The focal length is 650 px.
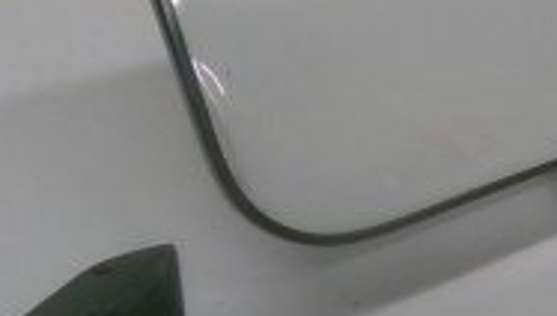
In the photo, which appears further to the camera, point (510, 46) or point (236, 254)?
point (236, 254)

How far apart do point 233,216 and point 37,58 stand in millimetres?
133

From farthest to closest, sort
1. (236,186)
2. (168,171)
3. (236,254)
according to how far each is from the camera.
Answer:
(168,171)
(236,254)
(236,186)

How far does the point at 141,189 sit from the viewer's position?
9.18 inches

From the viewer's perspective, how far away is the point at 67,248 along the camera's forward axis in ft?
0.70

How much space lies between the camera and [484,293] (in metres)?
0.18

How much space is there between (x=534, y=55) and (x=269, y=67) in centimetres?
8.1

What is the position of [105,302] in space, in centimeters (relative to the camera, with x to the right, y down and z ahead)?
(-1.9, 1.7, 7.8)

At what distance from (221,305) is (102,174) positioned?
0.08 metres

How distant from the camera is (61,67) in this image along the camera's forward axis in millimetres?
296

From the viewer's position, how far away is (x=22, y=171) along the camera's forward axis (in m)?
0.24

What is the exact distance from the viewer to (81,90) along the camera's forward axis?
281mm

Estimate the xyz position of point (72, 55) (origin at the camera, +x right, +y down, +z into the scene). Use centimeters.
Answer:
(-8.4, -4.2, 30.3)

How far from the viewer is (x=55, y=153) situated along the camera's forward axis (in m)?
0.25

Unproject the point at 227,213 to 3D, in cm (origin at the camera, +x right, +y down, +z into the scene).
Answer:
(-1.6, 1.9, 22.0)

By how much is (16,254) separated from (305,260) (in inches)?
3.47

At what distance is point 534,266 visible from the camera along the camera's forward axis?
189 mm

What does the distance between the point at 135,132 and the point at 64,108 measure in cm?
3.3

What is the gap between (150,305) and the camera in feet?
0.27

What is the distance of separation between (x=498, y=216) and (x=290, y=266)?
2.82 inches

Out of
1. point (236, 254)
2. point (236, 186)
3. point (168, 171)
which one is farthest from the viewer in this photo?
point (168, 171)

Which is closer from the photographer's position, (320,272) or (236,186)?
(236,186)

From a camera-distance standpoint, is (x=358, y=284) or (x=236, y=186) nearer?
(x=236, y=186)
